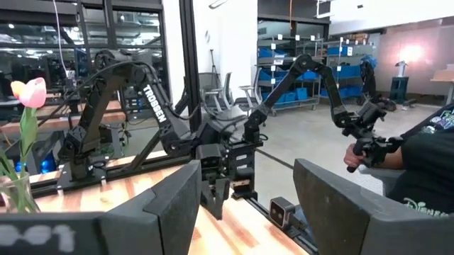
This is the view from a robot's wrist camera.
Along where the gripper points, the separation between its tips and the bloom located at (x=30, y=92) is 245 mm.
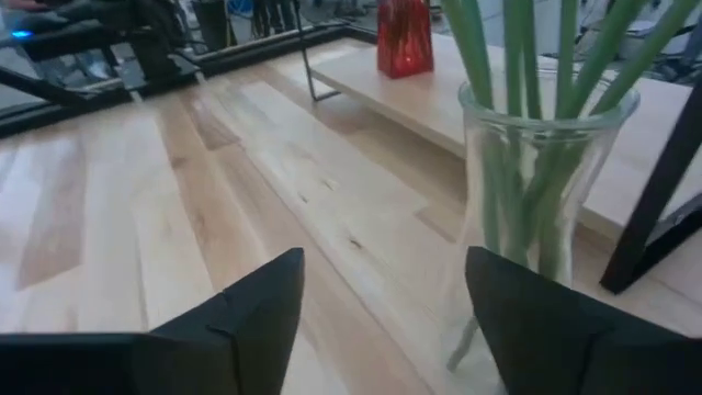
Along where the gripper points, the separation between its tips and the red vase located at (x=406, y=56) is 317 mm.
